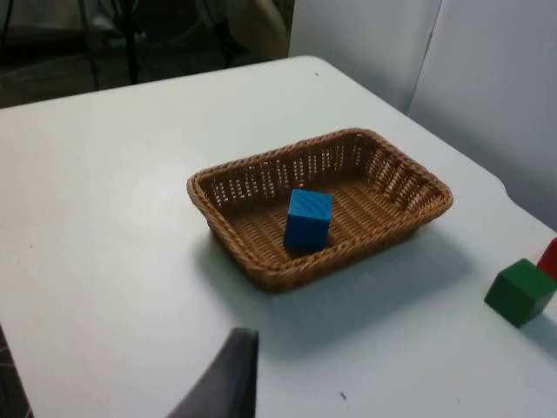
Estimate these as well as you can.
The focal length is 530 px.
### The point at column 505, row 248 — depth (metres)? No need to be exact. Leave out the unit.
0.71

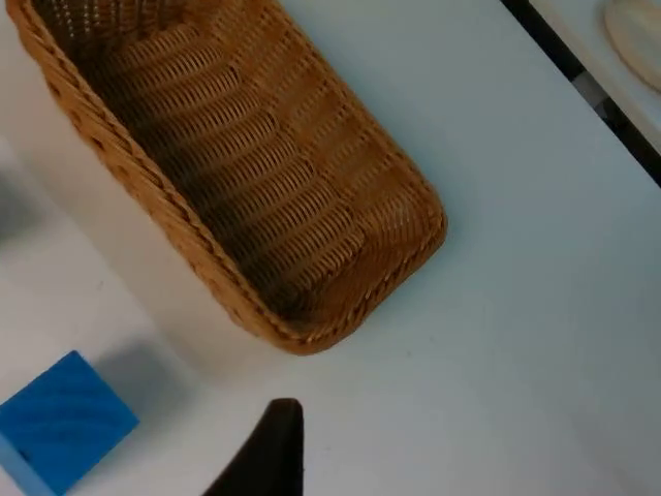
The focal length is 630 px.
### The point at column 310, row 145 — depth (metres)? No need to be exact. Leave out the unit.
0.53

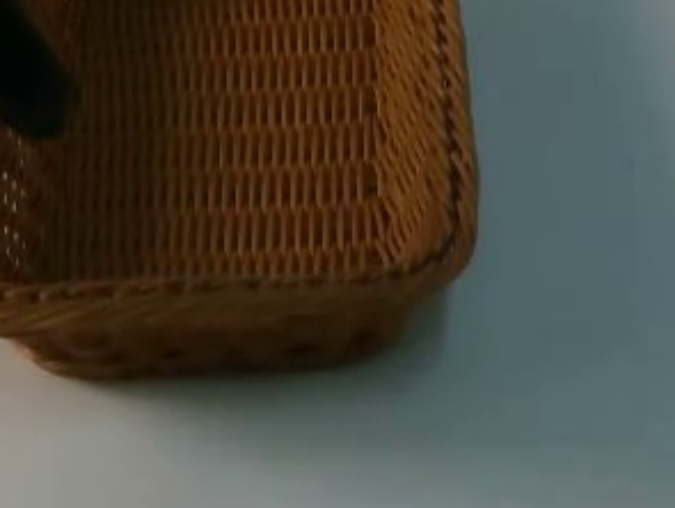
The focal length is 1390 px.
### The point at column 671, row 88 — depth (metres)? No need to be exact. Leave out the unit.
0.62

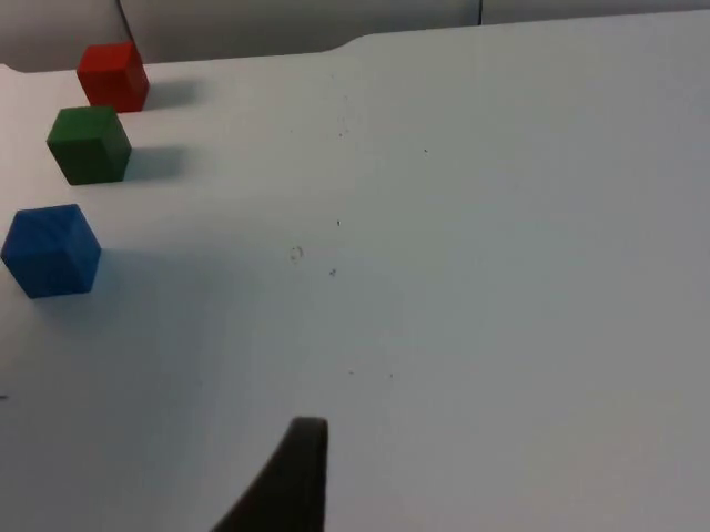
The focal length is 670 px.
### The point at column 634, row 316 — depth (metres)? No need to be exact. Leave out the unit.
0.48

